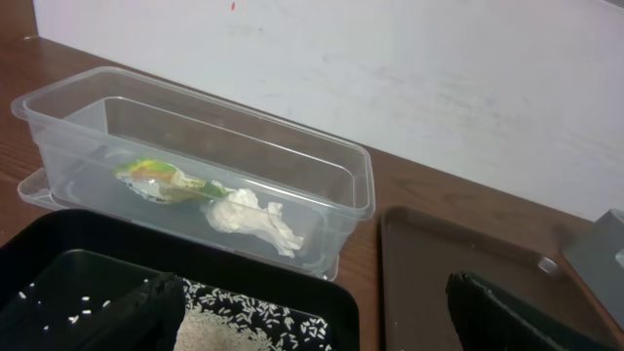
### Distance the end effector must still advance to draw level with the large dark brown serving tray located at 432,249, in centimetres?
26.7 cm or so.

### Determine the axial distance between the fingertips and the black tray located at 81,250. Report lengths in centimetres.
14.5 cm ahead.

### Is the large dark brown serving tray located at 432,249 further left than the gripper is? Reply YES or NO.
NO

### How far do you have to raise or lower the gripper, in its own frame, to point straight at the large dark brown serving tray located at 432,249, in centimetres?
The gripper should go 20.2 cm down.

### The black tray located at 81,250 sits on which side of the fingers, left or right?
Easy: left.

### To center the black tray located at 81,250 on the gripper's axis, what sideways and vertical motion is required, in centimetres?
Move 20.2 cm left and 10.6 cm down.

